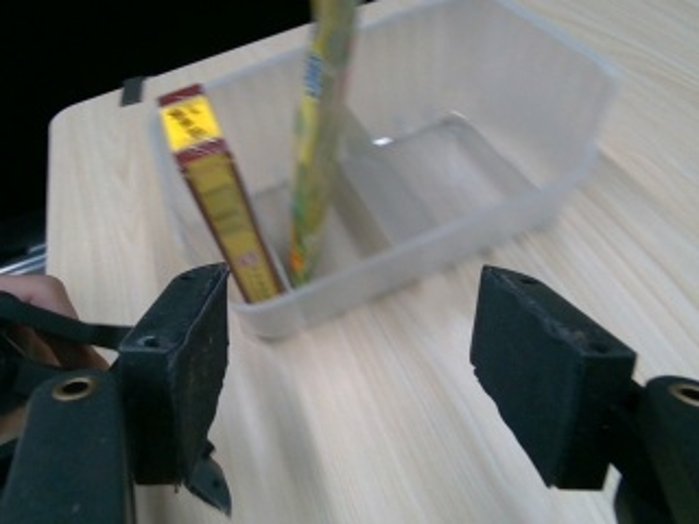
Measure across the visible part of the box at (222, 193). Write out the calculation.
Actual span ≈ 2.2 cm
Edge pixels: (196, 205), (241, 186)
Span in the image = sqrt((241 - 196)^2 + (205 - 186)^2) = 49 px
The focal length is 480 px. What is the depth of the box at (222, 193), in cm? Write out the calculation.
Distance from the camera = focal length * actual span / span in the image = 480 * 2.2 / 49 = 21.6 cm
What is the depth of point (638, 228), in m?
0.29
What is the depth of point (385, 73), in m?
0.33
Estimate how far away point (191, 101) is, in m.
0.23
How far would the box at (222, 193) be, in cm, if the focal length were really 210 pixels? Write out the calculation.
Distance from the camera = focal length * actual span / span in the image = 210 * 2.2 / 49 = 9.4 cm
